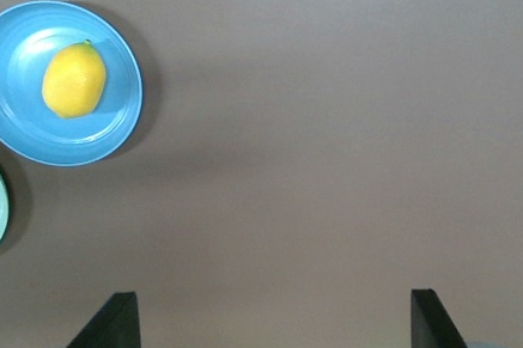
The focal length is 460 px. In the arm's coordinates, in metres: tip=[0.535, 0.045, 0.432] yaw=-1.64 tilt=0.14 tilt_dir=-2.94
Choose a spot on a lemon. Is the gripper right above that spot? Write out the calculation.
Lemon: at (77, 73)
Spot straight below the gripper: (281, 91)
Gap right in the image ≈ -0.219 m
Gap up in the image ≈ 0.036 m
Image right, in the arm's axes = (cos(yaw), sin(yaw)) = (cos(-1.64), sin(-1.64)) = (-0.069, -0.998)
Image up, in the arm's axes = (-sin(yaw), cos(yaw)) = (0.998, -0.069)
Move = gap right × image right + gap up × image up = -0.219 × (-0.069, -0.998) + 0.036 × (0.998, -0.069) = (0.051, 0.216) m
New position = tip + move = (0.535, 0.045) + (0.051, 0.216) = (0.586, 0.261) m
Length of the move = √(0.051² + 0.216²) = 0.222 m
Lined up (within 0.02 m)? 0.222 ≥ 0.02, so no
